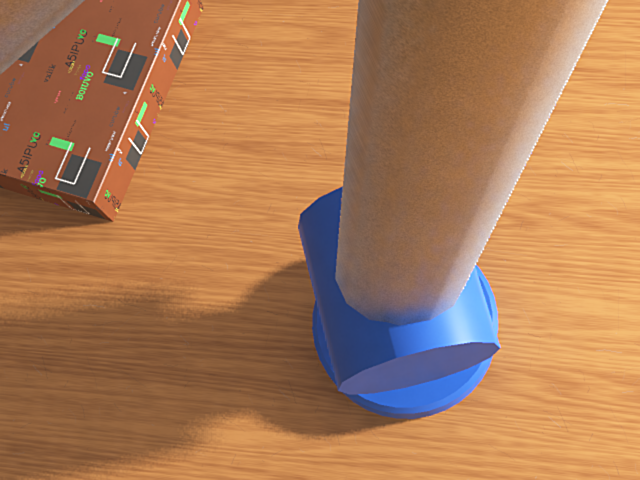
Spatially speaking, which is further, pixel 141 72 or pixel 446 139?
pixel 141 72

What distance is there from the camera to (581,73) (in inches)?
32.12

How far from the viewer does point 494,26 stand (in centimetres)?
28.0

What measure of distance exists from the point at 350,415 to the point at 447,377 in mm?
86

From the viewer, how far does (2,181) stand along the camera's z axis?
0.83 m

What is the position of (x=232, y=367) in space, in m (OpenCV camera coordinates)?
(-0.070, 0.102, 0.778)

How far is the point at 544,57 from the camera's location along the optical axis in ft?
0.98

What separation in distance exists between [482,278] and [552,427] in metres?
0.12

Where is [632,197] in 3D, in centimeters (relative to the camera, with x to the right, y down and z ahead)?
(24.9, -3.4, 77.7)

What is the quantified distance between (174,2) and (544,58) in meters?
0.59

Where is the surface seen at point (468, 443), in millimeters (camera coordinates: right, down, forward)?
(112, 153, 735)

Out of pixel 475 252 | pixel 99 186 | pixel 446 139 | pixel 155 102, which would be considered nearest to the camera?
pixel 446 139

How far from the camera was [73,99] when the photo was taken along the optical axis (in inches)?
32.21

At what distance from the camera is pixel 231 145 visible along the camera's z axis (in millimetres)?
839

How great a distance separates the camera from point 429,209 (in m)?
0.41

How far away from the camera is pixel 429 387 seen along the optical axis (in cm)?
71.7

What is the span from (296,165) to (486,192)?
0.44 metres

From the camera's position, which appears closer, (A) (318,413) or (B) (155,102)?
(A) (318,413)

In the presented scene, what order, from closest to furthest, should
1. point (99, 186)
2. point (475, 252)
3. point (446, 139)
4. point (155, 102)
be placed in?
point (446, 139) < point (475, 252) < point (99, 186) < point (155, 102)

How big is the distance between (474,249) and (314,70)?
405 millimetres

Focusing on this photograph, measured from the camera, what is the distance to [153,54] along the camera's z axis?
2.695 feet

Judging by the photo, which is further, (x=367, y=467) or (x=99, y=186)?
(x=99, y=186)

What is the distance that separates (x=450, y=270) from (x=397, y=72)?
186 mm
